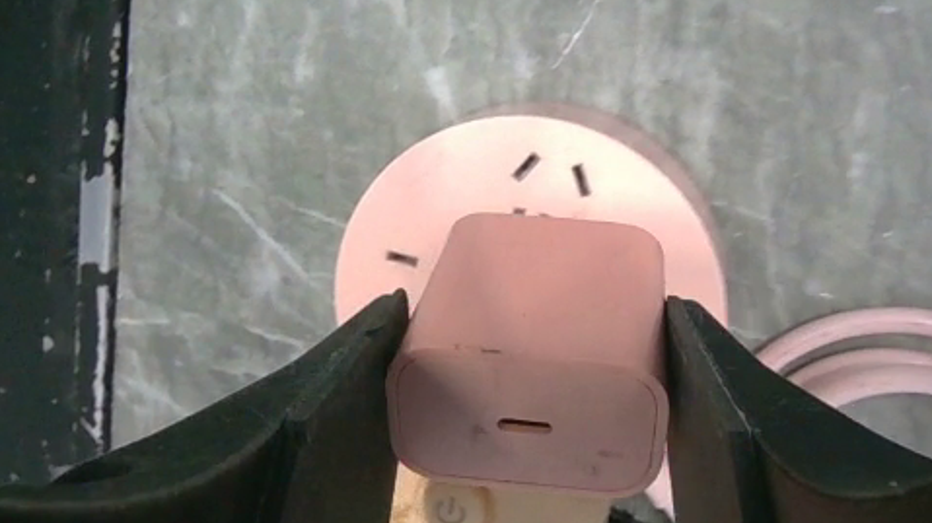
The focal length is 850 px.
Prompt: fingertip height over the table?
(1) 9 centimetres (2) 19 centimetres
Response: (1)

